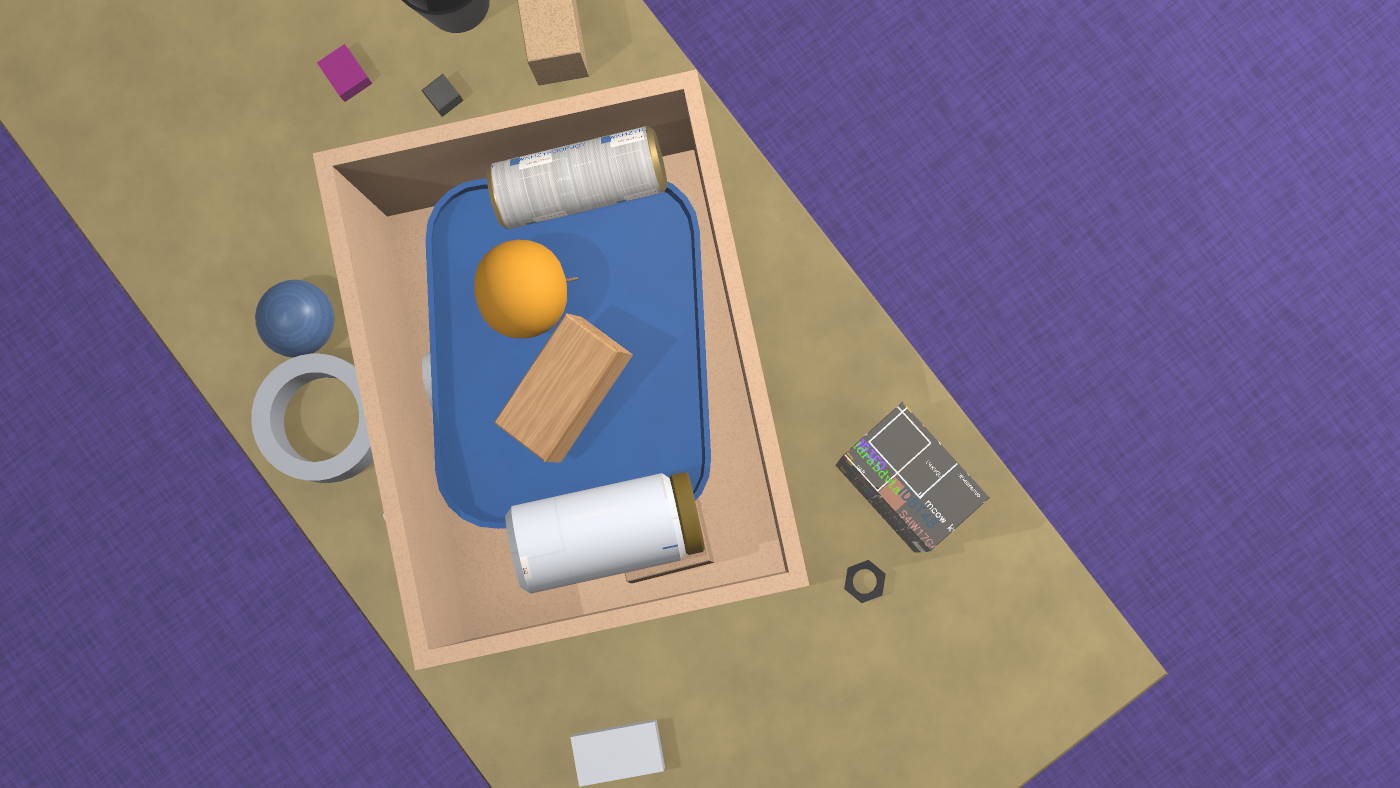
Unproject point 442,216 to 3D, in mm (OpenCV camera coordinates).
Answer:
(-207, -143, 1552)

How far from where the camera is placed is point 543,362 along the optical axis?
1504 millimetres

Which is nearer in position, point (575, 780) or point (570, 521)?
point (570, 521)

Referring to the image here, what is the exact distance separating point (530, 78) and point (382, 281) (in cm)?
24.2

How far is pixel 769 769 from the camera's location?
5.379 ft

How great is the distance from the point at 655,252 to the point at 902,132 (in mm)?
906

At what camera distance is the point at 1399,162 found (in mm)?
2380

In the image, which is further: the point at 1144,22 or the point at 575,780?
the point at 1144,22

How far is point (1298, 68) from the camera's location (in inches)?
94.28

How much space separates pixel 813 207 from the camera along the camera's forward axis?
2399 millimetres

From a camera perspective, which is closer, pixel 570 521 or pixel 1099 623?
pixel 570 521

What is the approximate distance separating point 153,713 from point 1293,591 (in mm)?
1399

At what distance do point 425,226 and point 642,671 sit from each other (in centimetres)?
43.0

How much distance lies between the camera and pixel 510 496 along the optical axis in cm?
154.5

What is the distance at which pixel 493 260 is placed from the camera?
1490mm

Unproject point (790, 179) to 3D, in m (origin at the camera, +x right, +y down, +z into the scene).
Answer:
(0.113, -0.267, 2.403)

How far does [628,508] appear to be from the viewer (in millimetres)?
1466
